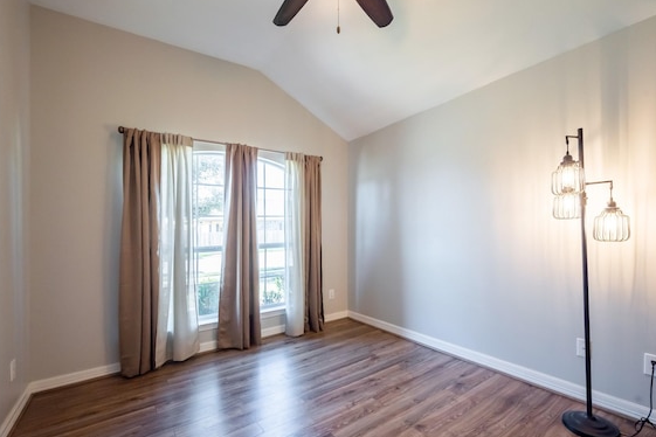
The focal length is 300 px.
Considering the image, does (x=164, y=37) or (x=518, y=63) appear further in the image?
(x=164, y=37)

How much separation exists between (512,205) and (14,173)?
3.68 m

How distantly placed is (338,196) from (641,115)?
9.40 ft

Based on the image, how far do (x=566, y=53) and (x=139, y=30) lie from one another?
3499 millimetres

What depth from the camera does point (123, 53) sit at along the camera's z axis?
2.73 m

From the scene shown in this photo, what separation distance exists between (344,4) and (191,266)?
8.60 feet

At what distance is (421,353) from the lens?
2.95 meters

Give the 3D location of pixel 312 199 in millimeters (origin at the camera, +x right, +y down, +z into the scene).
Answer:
(-184, -229, 3681)

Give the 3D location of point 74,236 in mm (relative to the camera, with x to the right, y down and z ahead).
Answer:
(-2068, 152, 2473)

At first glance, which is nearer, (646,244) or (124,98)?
(646,244)

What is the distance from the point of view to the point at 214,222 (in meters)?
3.18

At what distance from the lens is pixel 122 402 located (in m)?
2.17

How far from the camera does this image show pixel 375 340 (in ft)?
10.8

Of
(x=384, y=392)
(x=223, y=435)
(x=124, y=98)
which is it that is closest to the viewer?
(x=223, y=435)

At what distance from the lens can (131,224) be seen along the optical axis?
2599mm

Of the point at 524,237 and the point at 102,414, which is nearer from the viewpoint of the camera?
the point at 102,414

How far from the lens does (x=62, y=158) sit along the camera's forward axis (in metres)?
2.45

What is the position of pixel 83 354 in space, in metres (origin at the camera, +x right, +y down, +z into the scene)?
(-2.03, 1.13, 2.49)

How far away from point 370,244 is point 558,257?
2.00 m

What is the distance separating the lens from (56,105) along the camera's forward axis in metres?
2.44

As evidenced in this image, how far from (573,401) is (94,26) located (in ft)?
15.7

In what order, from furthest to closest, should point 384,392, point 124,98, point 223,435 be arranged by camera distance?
point 124,98
point 384,392
point 223,435

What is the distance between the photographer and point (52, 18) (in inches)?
96.2
